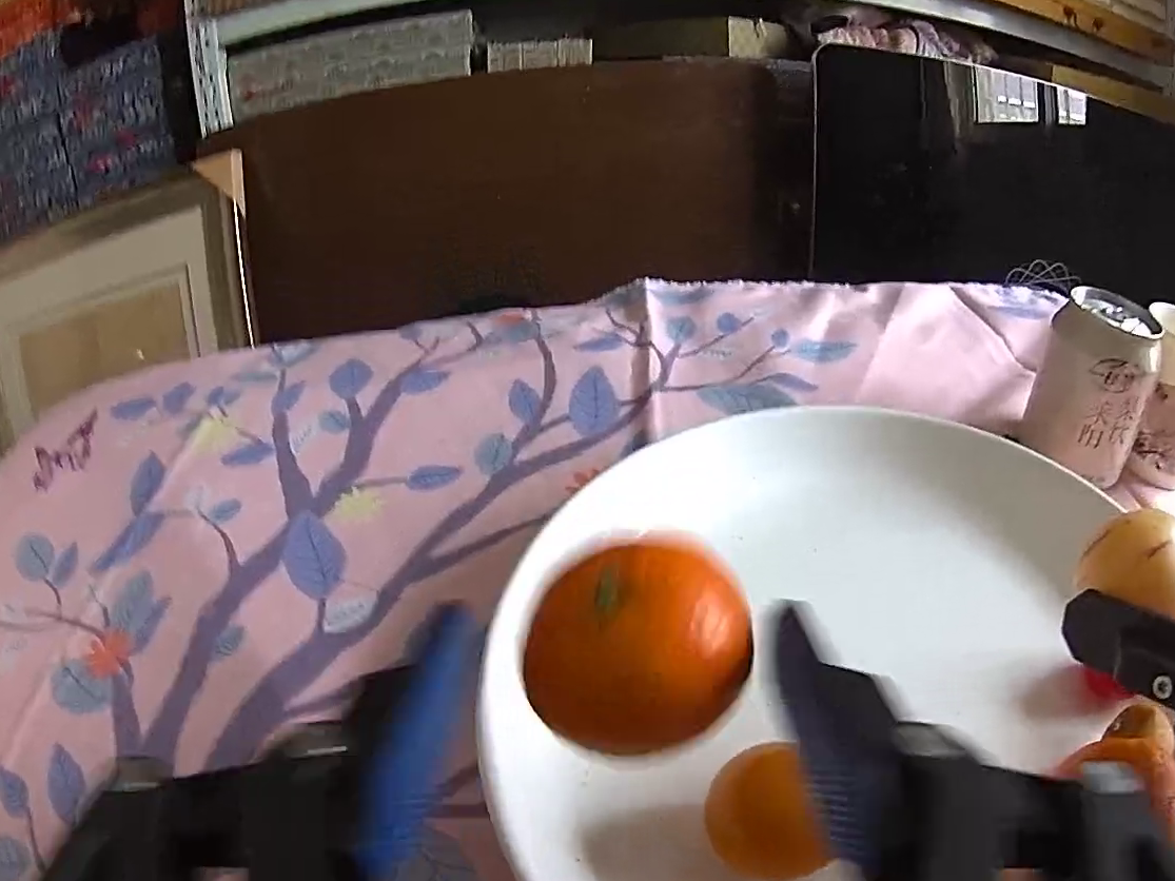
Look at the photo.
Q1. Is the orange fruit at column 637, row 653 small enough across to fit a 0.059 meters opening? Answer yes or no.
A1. yes

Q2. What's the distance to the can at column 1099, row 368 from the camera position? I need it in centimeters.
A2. Maybe 23.7 centimeters.

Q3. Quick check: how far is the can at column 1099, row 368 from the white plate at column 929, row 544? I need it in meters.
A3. Roughly 0.122 meters in a straight line.

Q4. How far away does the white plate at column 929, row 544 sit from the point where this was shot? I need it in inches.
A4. It's about 9.5 inches away.

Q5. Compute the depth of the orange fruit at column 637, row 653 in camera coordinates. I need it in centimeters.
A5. Looks like 9.8 centimeters.

